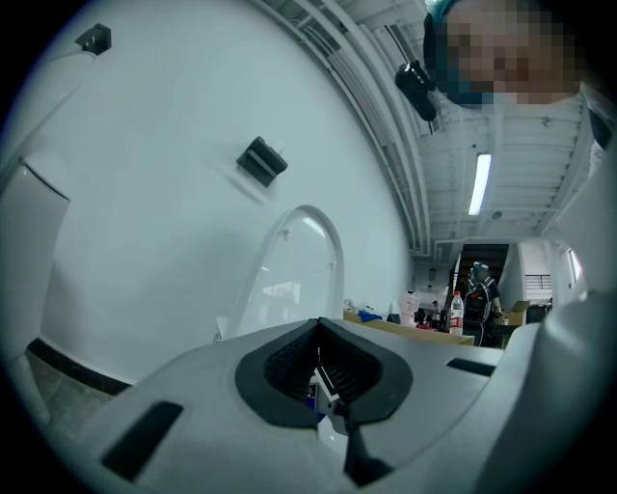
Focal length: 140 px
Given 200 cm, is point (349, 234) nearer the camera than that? Yes.
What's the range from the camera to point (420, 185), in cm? 180.2 cm from the camera.
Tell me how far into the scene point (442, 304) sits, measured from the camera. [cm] Maybe 353.4 cm.
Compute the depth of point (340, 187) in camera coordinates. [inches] I'd estimate 39.5 in.
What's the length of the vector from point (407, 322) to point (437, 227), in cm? Somewhere around 300.7 cm.
